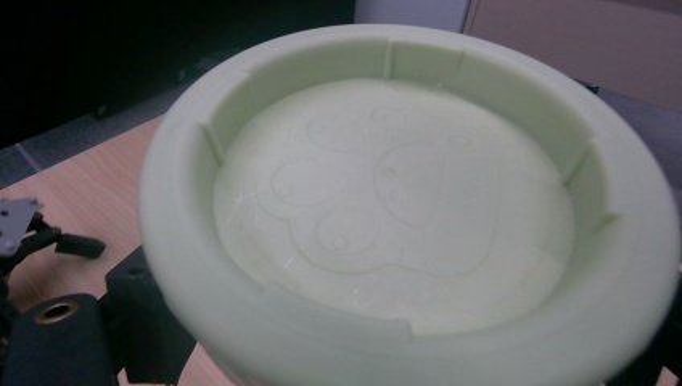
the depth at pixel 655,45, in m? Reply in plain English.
The distance between the lens and pixel 655,45 is 1.085m.
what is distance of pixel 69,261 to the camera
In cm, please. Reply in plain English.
The distance between the lens and pixel 69,261 is 38.1cm.
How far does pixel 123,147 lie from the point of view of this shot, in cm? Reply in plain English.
In this image, the depth of pixel 123,147 is roughly 51.2cm.
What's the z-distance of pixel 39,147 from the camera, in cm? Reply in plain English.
The z-distance from the camera to pixel 39,147 is 146.6cm.
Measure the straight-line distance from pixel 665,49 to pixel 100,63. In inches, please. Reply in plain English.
Pixel 100,63 lies at a distance from pixel 665,49 of about 78.3in.
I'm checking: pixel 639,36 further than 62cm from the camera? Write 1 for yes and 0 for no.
1
